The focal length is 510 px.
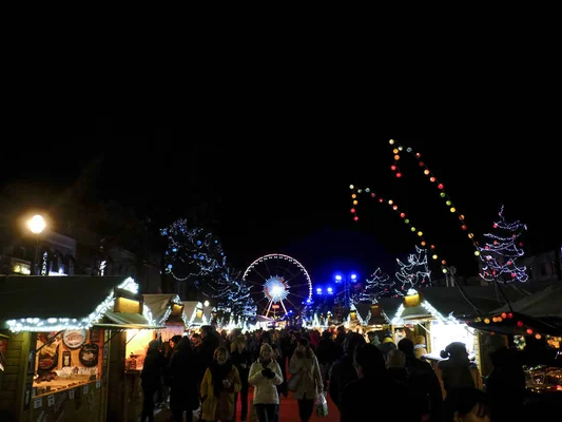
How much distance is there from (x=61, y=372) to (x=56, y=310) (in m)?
3.17

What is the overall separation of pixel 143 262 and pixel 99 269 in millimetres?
6223

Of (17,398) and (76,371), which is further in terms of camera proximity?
(76,371)

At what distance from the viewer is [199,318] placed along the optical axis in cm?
2222

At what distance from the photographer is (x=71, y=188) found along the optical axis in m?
28.7

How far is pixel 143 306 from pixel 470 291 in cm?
857

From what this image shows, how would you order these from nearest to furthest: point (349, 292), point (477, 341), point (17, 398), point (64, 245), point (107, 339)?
1. point (17, 398)
2. point (107, 339)
3. point (477, 341)
4. point (64, 245)
5. point (349, 292)

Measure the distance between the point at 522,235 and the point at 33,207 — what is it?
3082cm

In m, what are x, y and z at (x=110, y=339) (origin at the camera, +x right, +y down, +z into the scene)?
(-3.54, 2.66, 10.63)

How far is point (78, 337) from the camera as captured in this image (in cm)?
1064

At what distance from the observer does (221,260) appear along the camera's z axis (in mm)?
51589

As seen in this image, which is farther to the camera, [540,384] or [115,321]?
[115,321]

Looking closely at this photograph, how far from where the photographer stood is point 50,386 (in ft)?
31.0

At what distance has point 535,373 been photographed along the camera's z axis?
821cm

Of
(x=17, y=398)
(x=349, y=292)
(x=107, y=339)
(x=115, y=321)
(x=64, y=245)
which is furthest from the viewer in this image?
(x=349, y=292)

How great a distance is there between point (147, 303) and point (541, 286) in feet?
37.4

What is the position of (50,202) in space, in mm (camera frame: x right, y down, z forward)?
(-12227, -472, 27194)

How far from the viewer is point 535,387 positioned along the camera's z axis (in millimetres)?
7757

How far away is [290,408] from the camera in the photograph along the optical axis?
13053mm

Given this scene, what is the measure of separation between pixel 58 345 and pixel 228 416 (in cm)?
447

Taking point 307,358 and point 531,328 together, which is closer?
point 531,328

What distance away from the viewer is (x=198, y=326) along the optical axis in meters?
25.4

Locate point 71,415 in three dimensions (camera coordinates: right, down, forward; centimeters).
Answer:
(-380, 370, 929)
